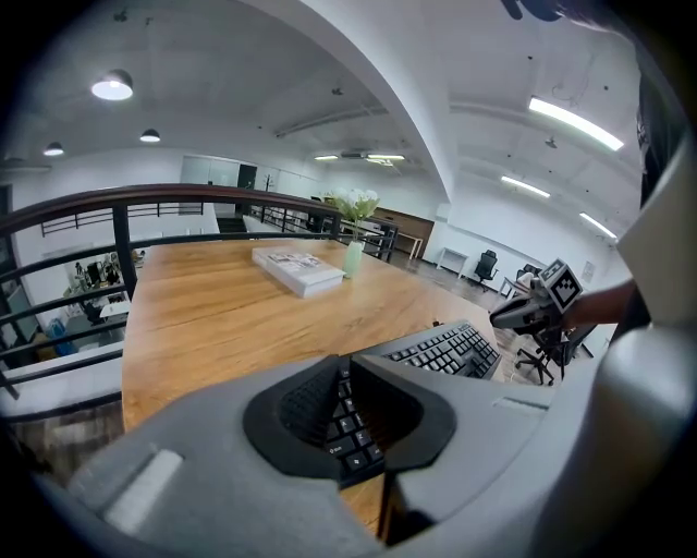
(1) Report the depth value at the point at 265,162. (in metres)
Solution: About 4.891 m
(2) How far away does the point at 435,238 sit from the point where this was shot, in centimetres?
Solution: About 499.6 cm
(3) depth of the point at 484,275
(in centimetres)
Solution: About 408.6 cm
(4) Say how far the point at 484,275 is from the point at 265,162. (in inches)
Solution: About 322.8 in
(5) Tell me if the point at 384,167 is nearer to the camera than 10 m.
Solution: Yes
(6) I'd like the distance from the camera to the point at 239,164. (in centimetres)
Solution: About 439.2 cm
